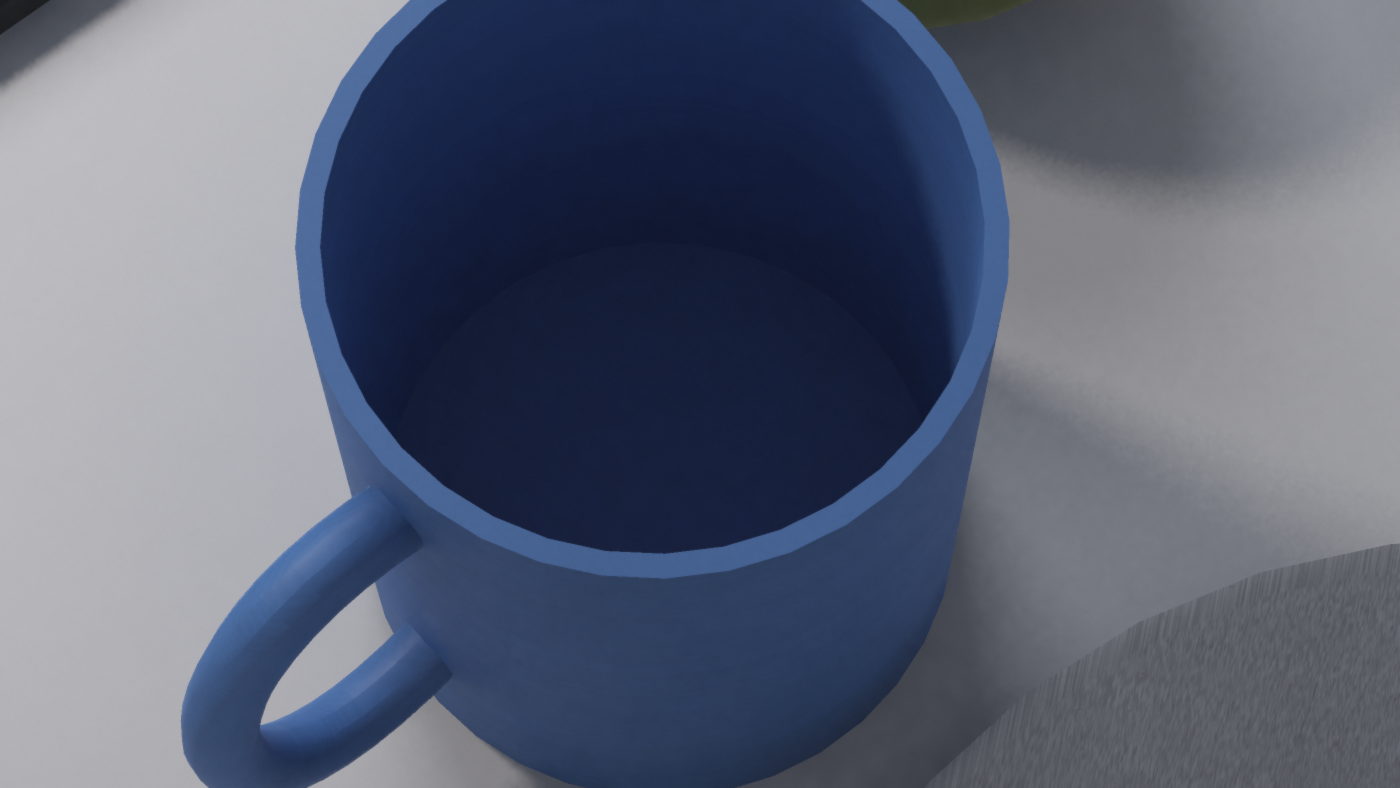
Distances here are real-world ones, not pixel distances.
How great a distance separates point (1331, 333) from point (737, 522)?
0.093 m

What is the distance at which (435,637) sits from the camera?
1.831 feet

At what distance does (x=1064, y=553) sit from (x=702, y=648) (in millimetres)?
101

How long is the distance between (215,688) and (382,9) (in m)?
0.155

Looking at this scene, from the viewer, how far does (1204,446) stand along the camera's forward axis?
24.05 inches

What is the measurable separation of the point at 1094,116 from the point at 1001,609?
78mm

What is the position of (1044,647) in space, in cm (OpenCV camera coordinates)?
(4.9, 3.6, 60.1)

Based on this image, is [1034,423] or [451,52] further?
[1034,423]

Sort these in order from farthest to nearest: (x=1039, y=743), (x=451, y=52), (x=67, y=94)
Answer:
(x=67, y=94)
(x=1039, y=743)
(x=451, y=52)

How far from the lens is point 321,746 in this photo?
56.0cm

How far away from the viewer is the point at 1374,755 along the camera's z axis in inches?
23.04

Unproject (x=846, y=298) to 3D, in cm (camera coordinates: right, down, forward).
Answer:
(2.1, -1.4, 60.8)

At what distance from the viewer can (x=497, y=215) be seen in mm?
586

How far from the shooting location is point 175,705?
0.598 m

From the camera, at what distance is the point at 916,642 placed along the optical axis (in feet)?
1.942

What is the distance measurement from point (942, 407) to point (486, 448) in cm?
12.7

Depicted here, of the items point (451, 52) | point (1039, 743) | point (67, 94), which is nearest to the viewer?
point (451, 52)

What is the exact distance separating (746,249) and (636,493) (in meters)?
0.040

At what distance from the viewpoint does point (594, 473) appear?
0.605 meters

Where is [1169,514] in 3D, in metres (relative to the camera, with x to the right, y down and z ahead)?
(0.068, 0.017, 0.608)

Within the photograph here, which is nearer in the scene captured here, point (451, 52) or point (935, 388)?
point (451, 52)

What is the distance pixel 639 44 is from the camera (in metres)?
0.547
